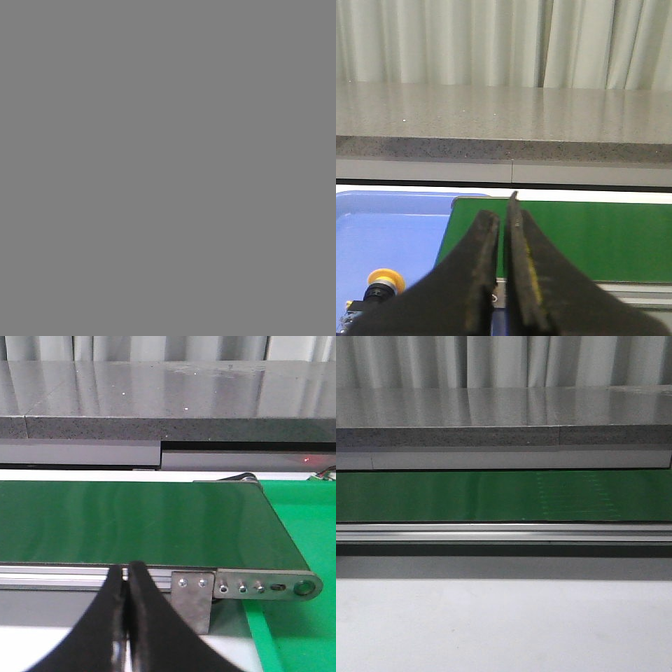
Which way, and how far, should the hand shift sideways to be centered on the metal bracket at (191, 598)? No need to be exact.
right 51 millimeters
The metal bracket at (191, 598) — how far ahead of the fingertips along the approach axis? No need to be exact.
138 millimeters
